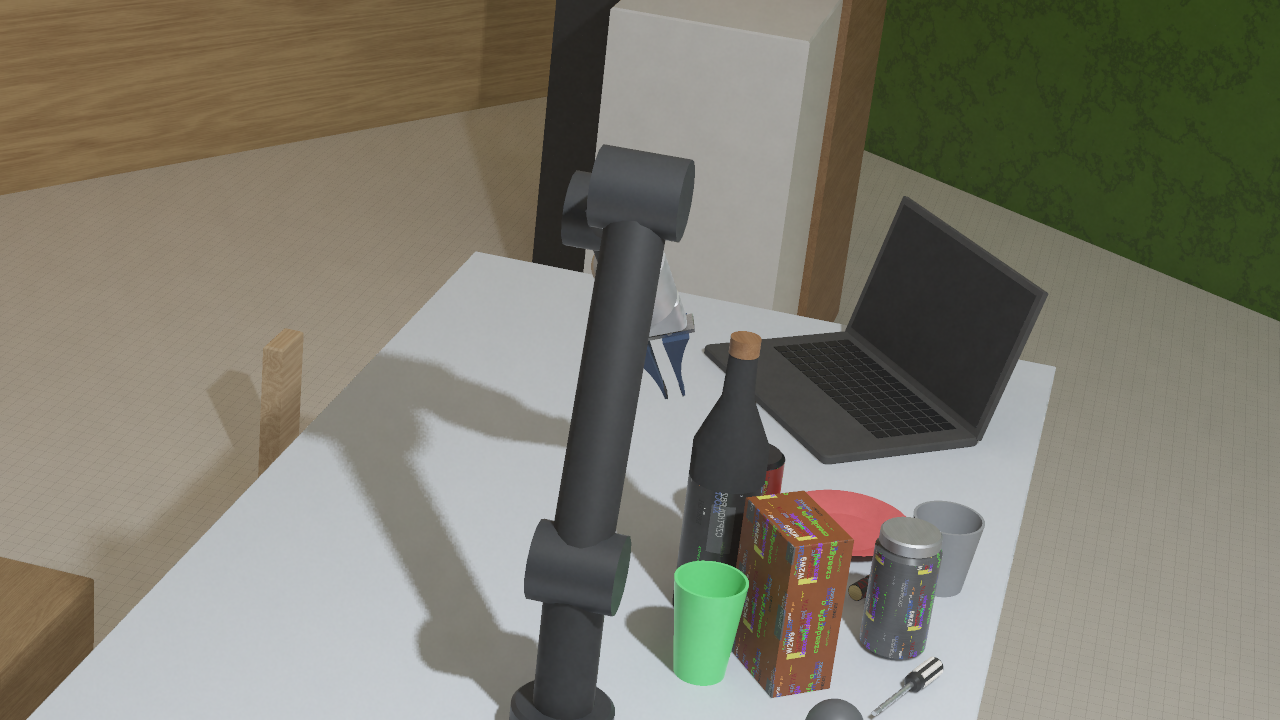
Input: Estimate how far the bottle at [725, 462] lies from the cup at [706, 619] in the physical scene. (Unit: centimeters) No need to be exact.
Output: 16 cm
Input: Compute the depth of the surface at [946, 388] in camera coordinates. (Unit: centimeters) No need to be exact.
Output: 272 cm
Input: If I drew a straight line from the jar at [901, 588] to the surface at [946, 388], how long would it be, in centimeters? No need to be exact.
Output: 61 cm
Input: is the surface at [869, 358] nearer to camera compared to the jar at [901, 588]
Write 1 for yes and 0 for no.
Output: 0
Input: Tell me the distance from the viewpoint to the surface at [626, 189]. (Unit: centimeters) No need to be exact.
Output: 188 cm
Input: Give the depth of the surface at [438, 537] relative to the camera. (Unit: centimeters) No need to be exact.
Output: 233 cm
